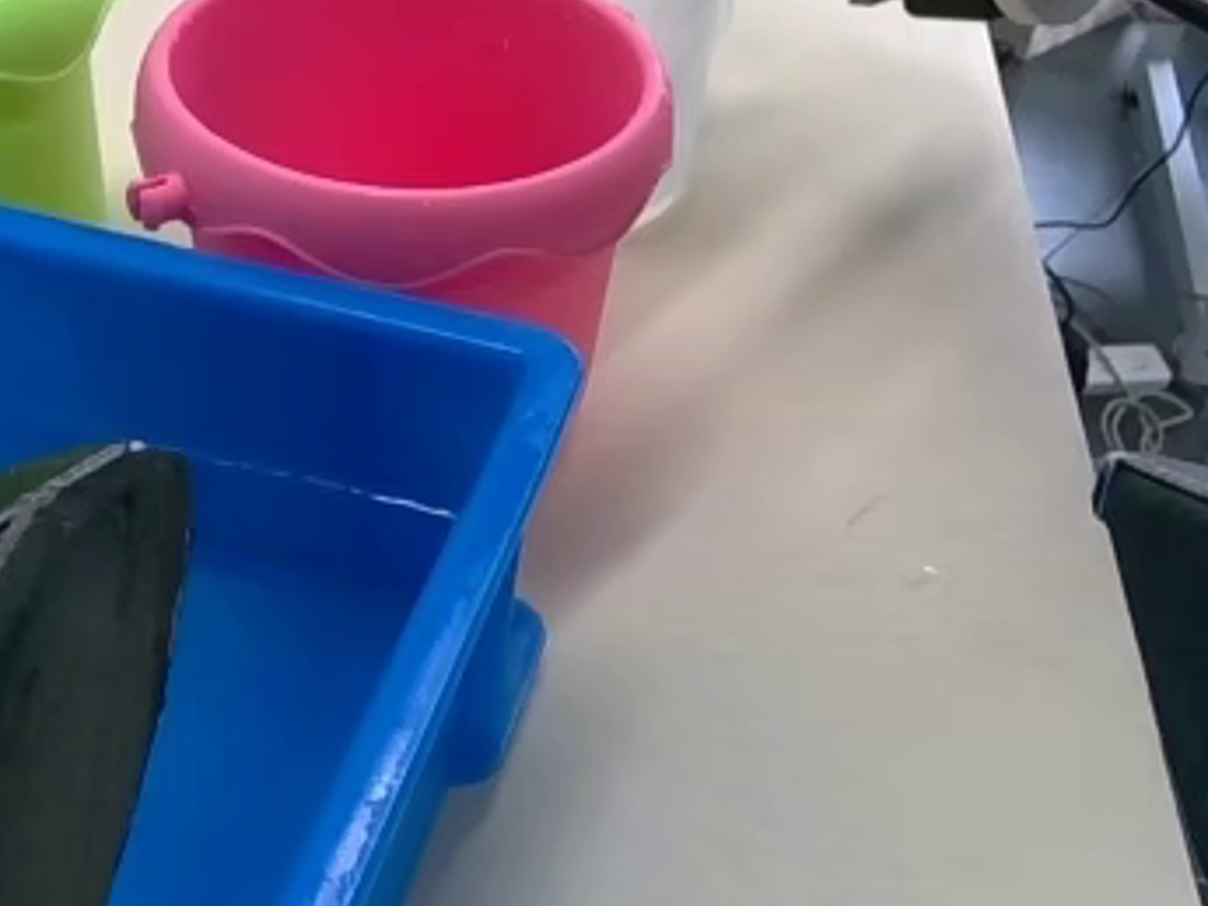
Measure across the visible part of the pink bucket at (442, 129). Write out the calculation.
Real span ≈ 10.5 cm
Endpoints: (152, 47), (650, 188)
Span in pixels = √((650 - 152)² + (188 - 47)²) = 518 px
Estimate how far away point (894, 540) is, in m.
0.338
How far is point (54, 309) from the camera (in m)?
0.263
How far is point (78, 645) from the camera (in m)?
0.075
